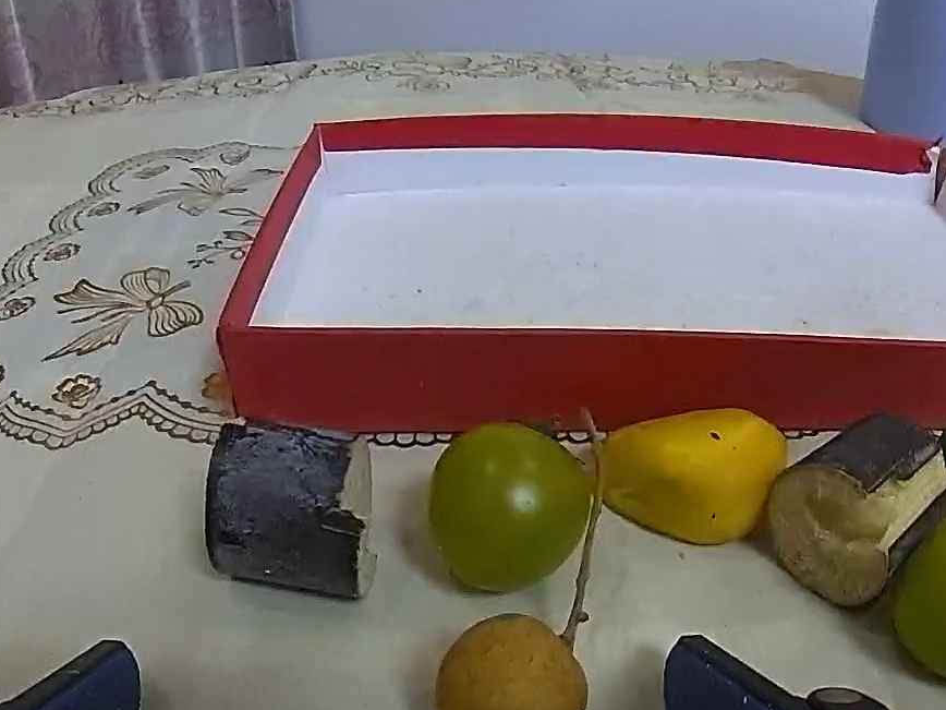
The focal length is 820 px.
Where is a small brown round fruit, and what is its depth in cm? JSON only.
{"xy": [510, 687], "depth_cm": 13.3}
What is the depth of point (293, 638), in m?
0.168
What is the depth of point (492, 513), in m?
0.164
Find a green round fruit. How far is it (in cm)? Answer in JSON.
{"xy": [507, 506], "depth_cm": 16.4}
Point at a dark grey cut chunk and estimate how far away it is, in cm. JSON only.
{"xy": [289, 509], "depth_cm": 16.2}
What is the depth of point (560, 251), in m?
0.303
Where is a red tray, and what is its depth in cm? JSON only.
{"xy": [684, 381], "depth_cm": 20.1}
